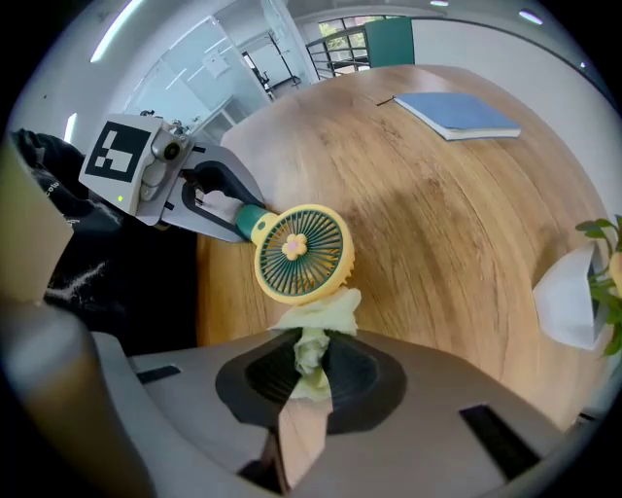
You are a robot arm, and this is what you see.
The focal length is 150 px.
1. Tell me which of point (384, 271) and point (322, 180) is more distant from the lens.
point (322, 180)
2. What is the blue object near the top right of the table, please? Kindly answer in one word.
Book
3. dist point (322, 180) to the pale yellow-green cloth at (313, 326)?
15.5 cm
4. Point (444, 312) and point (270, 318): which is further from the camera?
point (270, 318)
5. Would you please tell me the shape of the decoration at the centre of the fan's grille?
A flower shape
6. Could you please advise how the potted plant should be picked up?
Grip the white pot gently and keep it upright, without squeezing the leaves.
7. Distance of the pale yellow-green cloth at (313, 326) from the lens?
9.4 cm
